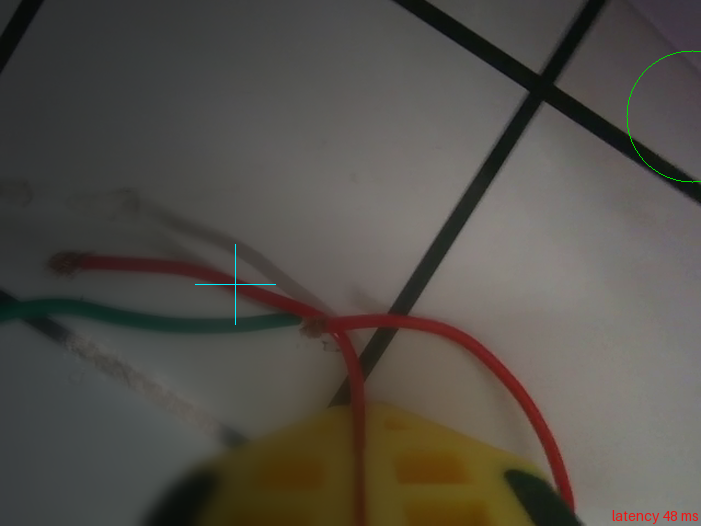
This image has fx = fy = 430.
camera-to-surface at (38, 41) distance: 3.5 inches
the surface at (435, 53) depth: 3.6 inches
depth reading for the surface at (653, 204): 3.7 inches
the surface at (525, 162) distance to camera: 3.6 inches
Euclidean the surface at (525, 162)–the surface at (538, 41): 1.0 inches
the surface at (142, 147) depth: 3.6 inches
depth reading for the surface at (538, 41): 3.6 inches
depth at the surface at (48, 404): 3.7 inches
